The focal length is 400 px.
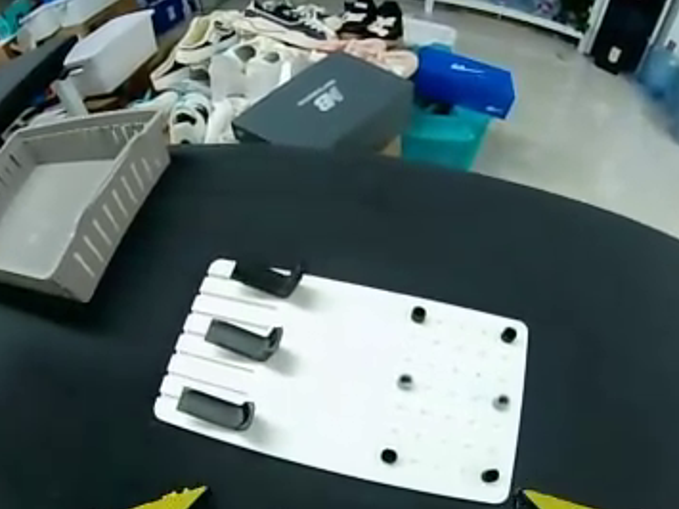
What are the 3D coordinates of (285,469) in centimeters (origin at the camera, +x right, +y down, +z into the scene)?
(-4.4, 16.2, 27.5)

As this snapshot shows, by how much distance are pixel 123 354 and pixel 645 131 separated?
8.632 ft

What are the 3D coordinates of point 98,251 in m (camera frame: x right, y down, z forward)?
(-0.259, -0.017, 0.383)

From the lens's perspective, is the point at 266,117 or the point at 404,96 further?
the point at 404,96

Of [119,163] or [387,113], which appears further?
[387,113]

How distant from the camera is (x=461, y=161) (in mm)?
1265

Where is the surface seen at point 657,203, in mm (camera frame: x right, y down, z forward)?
(1468, -338, 1477)

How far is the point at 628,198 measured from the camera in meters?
1.488

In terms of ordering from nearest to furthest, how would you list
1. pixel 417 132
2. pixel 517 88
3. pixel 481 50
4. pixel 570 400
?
pixel 570 400 → pixel 417 132 → pixel 517 88 → pixel 481 50

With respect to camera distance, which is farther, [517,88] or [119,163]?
[517,88]

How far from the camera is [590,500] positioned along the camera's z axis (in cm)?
23.9

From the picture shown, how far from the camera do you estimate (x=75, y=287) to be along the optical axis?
1.160 ft

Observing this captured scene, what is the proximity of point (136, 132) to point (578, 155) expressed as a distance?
1822 mm

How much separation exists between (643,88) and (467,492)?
3129 mm

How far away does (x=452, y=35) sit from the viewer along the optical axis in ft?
4.855

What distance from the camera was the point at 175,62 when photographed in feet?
3.373

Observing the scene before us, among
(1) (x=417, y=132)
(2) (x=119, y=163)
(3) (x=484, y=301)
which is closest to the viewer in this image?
(3) (x=484, y=301)

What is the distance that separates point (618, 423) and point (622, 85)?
9.399 feet

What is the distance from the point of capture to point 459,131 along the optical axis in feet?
3.903

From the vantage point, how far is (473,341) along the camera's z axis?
320 mm

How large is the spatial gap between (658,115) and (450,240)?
2695 mm

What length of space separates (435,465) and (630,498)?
0.622 feet

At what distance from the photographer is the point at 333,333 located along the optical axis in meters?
0.330
